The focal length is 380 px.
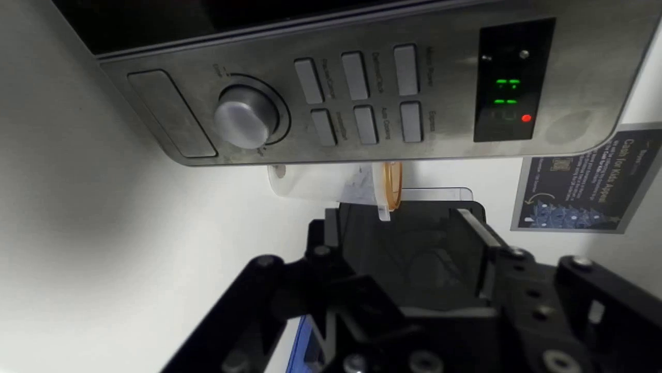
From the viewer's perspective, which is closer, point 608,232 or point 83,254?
point 83,254

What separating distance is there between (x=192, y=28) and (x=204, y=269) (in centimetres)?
18.4

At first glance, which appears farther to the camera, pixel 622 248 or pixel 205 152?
pixel 622 248

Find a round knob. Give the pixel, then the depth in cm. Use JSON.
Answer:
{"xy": [246, 117], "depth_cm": 17.5}

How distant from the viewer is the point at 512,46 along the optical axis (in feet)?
0.447

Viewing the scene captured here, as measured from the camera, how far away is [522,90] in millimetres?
148

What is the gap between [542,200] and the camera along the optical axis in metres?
0.775

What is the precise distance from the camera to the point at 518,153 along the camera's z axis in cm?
17.1

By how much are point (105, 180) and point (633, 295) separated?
0.231 meters

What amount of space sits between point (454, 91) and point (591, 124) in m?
0.056

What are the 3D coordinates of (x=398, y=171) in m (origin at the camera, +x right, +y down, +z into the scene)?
(0.069, -0.018, 0.401)

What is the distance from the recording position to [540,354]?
75 mm

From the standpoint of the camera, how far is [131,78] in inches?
7.35

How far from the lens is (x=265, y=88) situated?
0.173 metres

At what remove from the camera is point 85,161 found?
0.195m

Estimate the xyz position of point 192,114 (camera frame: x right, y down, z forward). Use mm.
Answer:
(-73, -38, 196)

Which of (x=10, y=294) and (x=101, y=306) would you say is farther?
(x=101, y=306)

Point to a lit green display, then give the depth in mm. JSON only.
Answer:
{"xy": [514, 81], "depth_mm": 145}

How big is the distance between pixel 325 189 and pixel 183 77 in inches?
9.61
